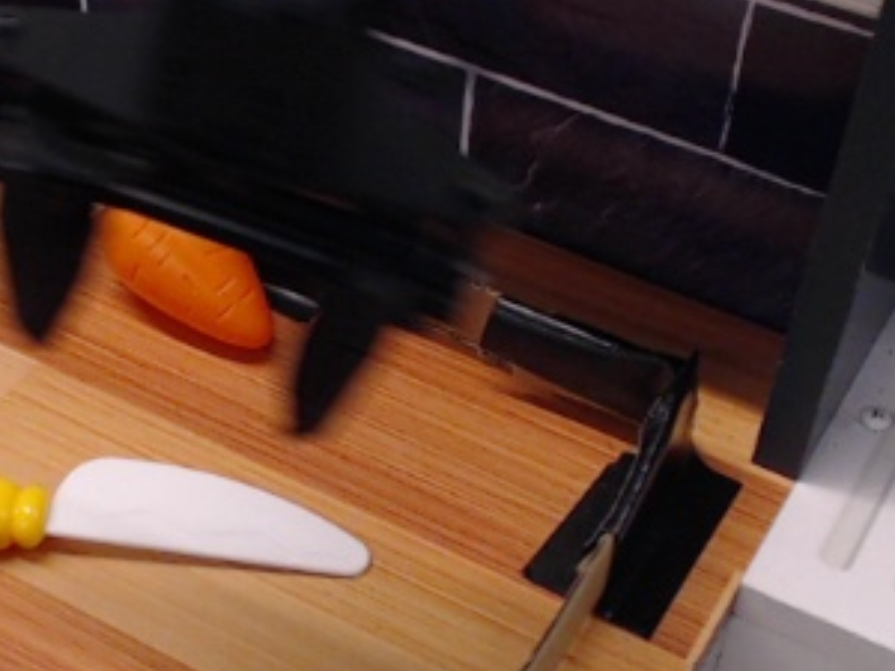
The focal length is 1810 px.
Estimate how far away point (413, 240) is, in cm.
32.0
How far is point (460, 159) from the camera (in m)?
0.32
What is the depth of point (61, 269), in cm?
35.1
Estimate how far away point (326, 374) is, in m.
0.34
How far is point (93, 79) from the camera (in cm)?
31.7
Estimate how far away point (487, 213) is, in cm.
31.0
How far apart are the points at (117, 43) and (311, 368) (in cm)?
7.0
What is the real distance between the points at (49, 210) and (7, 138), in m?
0.01
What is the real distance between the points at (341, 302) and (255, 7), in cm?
6.1
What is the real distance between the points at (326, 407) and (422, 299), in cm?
3.1
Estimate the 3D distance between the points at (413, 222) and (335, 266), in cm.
1.6
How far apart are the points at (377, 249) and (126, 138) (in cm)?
5.2
